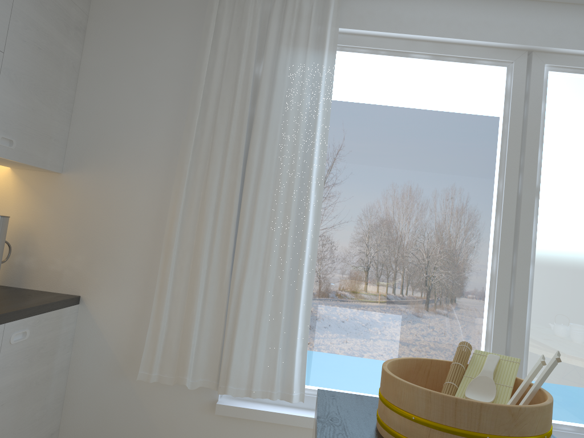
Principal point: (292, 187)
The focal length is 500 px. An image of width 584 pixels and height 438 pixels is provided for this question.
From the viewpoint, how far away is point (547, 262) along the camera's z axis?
2.51 meters

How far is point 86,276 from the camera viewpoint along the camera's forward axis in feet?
8.33

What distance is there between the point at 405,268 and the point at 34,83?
1.96m

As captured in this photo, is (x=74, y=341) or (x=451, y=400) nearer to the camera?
(x=451, y=400)

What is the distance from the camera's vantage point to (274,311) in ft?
7.77

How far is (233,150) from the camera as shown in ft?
8.20

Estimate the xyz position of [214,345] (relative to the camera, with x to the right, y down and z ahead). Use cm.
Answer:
(-37, 75, 239)

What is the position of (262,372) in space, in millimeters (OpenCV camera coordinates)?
(-136, 857, 2332)

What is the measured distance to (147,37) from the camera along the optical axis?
8.72ft

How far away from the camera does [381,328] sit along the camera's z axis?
252 centimetres

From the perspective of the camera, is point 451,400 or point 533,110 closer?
point 451,400

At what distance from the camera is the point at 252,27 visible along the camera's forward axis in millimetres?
2571

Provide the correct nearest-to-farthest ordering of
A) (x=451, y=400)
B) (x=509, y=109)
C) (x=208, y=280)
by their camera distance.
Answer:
(x=451, y=400) < (x=208, y=280) < (x=509, y=109)

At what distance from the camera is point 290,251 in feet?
7.89

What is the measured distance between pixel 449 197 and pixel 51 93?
6.65ft

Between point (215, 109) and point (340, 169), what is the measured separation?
28.0 inches

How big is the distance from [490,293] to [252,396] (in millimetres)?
1252

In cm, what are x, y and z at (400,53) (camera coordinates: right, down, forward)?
(57, -70, 265)

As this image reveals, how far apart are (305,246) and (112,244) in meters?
0.98

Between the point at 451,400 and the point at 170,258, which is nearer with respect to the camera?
the point at 451,400

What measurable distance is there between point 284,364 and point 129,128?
1411 millimetres

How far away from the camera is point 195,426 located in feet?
7.98

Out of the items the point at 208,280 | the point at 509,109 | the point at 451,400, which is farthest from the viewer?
the point at 509,109
